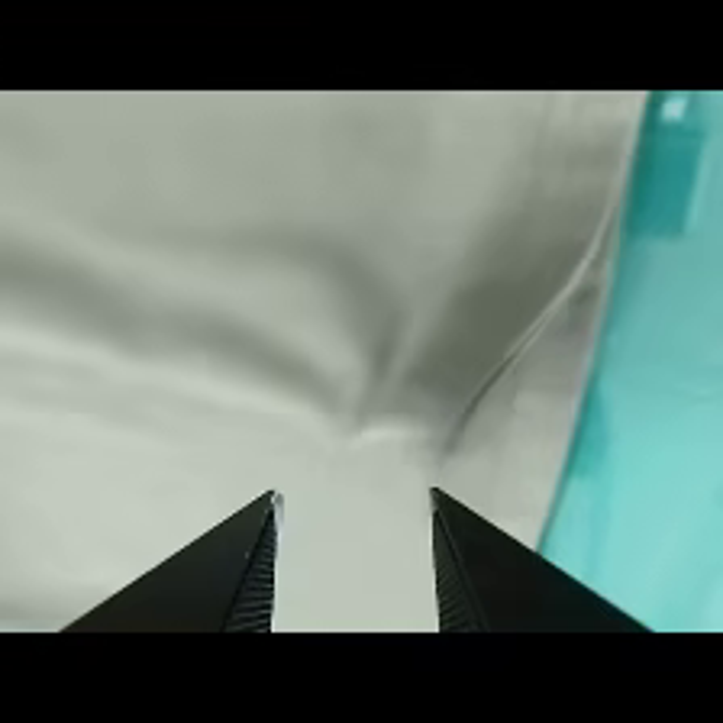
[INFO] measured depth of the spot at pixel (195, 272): 235 millimeters.
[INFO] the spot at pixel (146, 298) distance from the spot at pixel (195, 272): 21 millimeters.
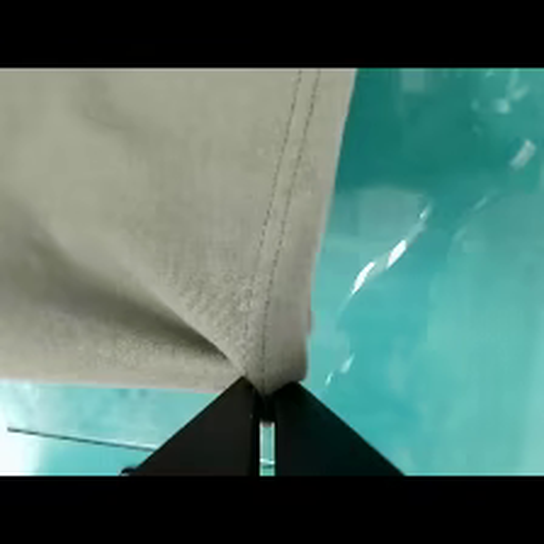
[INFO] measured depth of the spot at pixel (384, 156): 241 millimeters.
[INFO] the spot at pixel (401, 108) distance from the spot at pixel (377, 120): 11 millimeters.
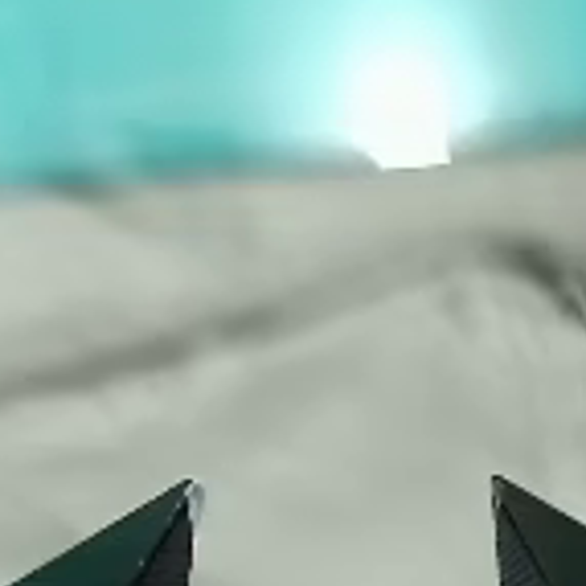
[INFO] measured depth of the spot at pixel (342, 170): 254 millimeters.
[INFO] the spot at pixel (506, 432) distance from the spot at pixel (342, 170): 83 millimeters.
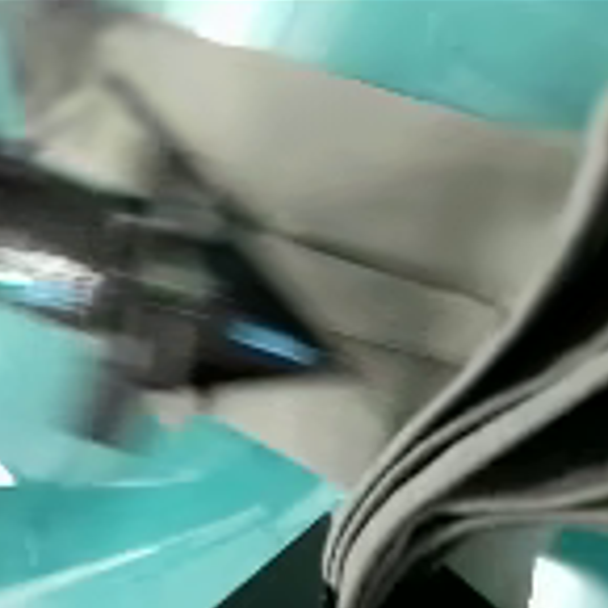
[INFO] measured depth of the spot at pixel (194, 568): 515 millimeters.
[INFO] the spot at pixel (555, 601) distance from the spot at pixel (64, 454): 334 millimeters.
